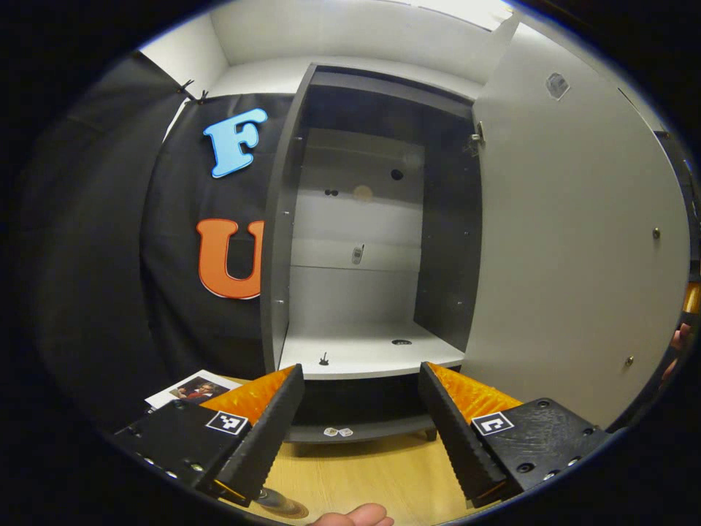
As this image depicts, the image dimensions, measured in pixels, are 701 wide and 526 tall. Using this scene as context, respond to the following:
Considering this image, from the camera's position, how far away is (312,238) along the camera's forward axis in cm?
56.1

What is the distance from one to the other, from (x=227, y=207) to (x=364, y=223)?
48.6 cm

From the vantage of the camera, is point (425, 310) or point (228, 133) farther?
point (228, 133)

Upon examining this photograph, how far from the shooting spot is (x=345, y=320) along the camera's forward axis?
0.582 m

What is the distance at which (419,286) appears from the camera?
0.598m

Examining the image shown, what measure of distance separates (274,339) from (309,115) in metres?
0.537

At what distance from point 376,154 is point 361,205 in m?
0.183

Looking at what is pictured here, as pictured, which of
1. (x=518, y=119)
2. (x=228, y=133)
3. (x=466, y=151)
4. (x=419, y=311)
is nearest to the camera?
(x=518, y=119)

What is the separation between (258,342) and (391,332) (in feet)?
1.526

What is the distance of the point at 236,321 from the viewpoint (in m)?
0.697

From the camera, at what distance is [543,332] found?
0.697 feet

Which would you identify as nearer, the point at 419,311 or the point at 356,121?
the point at 356,121

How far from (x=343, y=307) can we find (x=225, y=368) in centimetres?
56.4

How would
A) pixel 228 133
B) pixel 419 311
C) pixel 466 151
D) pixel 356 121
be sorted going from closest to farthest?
pixel 466 151, pixel 356 121, pixel 419 311, pixel 228 133

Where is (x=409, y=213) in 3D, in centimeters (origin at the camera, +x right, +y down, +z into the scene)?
(15.7, -15.2, 60.3)

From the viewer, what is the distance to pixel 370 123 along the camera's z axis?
0.490 m

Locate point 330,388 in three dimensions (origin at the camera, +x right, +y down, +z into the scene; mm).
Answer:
(-58, 366, 523)

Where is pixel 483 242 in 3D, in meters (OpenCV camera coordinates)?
(0.231, -0.042, 0.359)

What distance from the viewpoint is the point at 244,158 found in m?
0.716

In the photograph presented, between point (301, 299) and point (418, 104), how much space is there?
0.563 m

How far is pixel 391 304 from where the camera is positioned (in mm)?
603

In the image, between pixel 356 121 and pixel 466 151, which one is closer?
pixel 466 151

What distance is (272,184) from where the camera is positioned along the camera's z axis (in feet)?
0.915
